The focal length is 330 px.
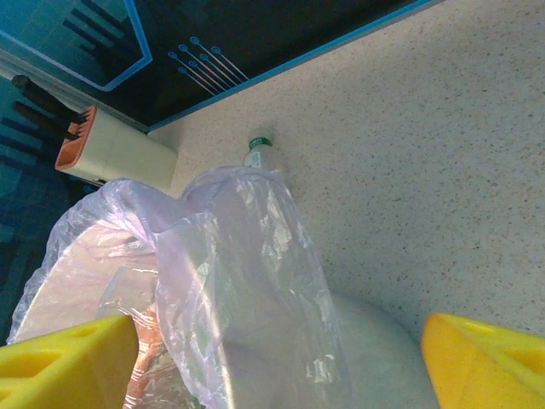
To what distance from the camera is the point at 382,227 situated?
1.347ft

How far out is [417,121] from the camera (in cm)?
42.5

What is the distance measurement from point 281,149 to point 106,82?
513mm

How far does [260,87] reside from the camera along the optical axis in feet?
2.179

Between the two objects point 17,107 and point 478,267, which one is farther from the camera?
point 17,107

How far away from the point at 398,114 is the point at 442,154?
8.9 cm

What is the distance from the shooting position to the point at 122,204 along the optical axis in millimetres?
170

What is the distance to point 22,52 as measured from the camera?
732 mm

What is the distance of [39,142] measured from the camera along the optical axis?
2.592 feet

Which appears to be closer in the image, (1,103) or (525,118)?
(525,118)

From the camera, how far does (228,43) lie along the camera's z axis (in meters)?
0.629

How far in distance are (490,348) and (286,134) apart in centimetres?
52.9

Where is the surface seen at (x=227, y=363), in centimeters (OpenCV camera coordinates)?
(-1.6, 5.4, 11.6)

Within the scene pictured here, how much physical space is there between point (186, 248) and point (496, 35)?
45.5 cm

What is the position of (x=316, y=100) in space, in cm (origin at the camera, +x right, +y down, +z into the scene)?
(7.1, -17.9, 55.2)

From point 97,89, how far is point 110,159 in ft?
0.941

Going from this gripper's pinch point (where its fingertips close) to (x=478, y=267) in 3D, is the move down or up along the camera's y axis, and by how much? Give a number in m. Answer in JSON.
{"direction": "down", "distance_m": 0.026}

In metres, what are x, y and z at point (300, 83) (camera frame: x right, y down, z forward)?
(0.047, -0.220, 0.591)

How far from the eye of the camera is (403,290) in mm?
373

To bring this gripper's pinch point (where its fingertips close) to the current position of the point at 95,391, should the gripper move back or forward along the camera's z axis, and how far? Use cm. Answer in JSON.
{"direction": "back", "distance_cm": 2.0}

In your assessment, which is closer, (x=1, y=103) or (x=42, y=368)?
(x=42, y=368)

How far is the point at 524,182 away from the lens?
33.0 cm

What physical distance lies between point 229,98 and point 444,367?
0.711 meters

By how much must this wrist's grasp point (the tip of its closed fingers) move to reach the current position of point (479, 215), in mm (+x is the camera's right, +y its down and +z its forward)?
(215, -27, 254)

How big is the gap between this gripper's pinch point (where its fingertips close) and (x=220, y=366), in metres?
0.036

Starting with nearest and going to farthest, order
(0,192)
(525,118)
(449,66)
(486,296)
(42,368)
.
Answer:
(42,368)
(486,296)
(525,118)
(449,66)
(0,192)

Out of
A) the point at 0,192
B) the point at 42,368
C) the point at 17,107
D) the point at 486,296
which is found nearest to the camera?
the point at 42,368
